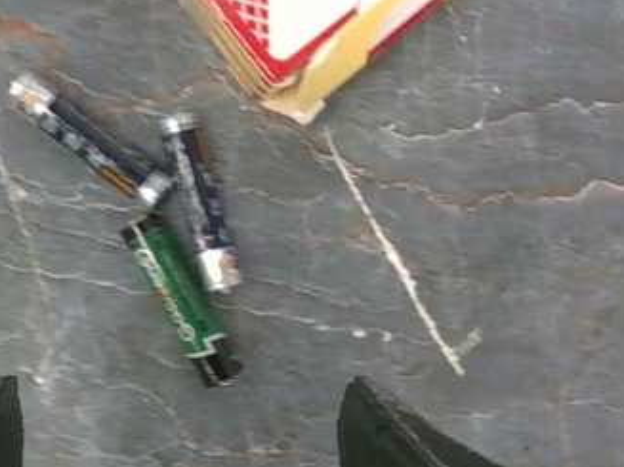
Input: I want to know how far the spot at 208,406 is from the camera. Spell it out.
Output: one hundred ninety-six millimetres
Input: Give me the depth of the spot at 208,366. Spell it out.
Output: one hundred eighty-eight millimetres
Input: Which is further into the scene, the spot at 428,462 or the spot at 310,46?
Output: the spot at 310,46
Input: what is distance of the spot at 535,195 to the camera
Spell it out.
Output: two hundred twenty millimetres
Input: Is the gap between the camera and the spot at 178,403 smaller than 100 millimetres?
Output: nope
